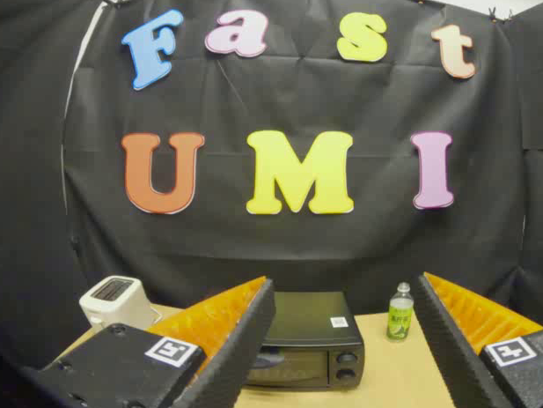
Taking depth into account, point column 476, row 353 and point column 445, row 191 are 97.2 cm apart.
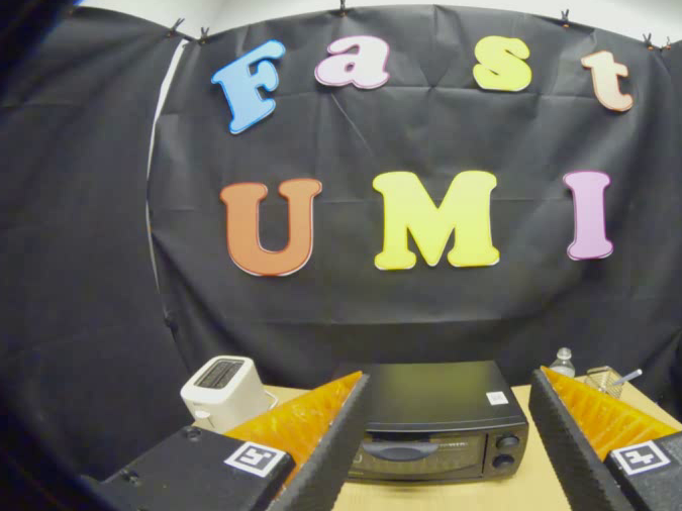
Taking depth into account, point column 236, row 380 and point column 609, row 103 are 137.6 cm apart.
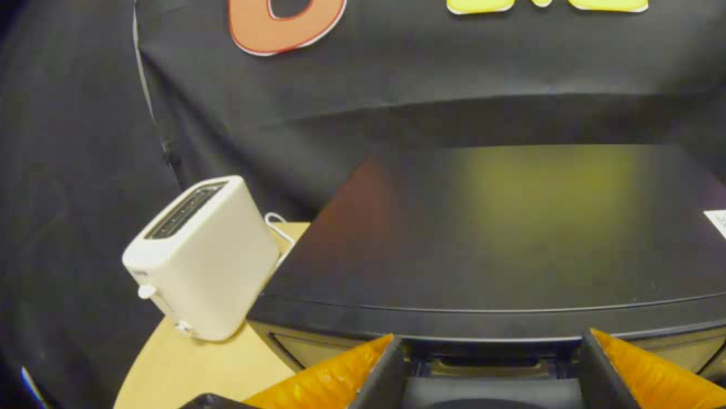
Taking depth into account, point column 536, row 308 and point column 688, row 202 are 14.3 cm apart.
